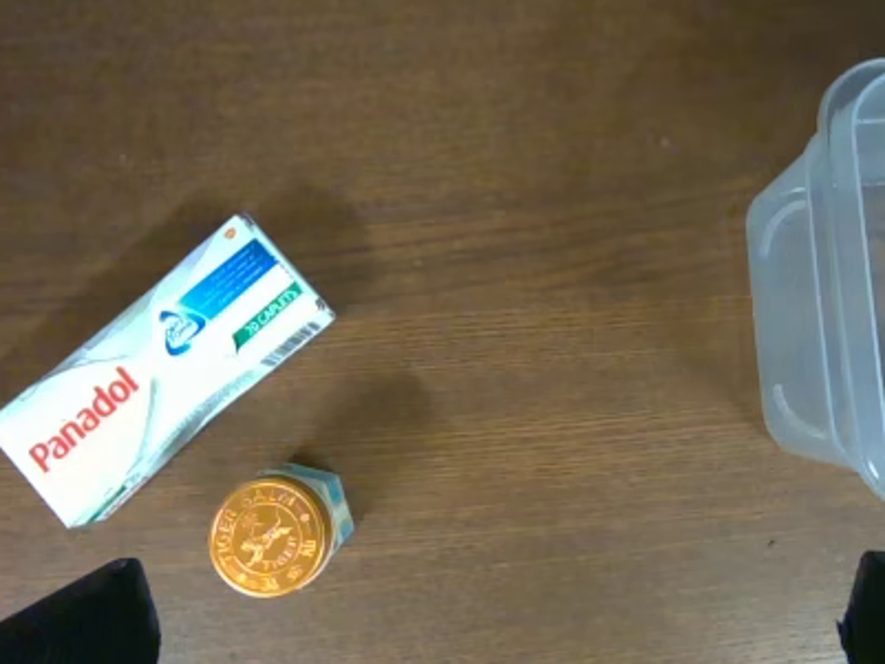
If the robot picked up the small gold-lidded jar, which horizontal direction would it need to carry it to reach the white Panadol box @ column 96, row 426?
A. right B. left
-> B
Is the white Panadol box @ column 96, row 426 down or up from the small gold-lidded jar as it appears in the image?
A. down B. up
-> B
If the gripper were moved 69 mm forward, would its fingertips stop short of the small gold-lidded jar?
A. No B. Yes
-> B
